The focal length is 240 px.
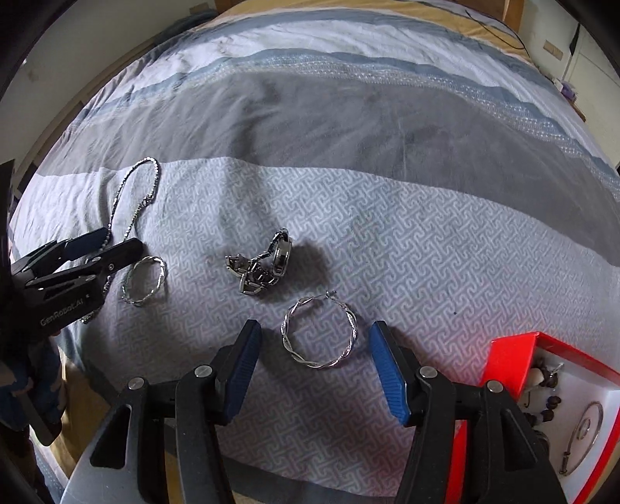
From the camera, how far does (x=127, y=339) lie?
4.55 inches

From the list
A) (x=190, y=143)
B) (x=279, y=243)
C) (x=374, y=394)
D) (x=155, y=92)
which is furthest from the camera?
(x=155, y=92)

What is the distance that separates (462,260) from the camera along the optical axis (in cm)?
11.5

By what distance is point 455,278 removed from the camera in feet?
0.371

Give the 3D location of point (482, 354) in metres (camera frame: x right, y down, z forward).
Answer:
(0.088, 0.047, 0.097)

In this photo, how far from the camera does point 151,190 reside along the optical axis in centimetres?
16.0

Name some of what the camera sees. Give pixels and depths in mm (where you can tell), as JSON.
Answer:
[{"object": "tangled silver chunky-link bracelet", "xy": [262, 268]}, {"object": "patterned grey-and-white bedspread", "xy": [388, 248], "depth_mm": 124}, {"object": "twisted silver hoop earring", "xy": [319, 332]}]

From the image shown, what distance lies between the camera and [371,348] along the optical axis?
107mm

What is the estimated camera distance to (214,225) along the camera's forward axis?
0.140 m

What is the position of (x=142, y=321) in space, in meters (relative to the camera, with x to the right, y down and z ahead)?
(-0.112, 0.037, 0.121)

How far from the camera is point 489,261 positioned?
0.113m

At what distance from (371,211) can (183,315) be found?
4.95 inches

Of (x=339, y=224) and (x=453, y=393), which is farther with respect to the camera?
(x=339, y=224)

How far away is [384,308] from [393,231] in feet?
0.140

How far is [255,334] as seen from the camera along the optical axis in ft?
0.356

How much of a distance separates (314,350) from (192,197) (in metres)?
0.131

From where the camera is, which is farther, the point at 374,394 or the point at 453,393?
the point at 374,394

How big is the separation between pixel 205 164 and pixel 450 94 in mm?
261
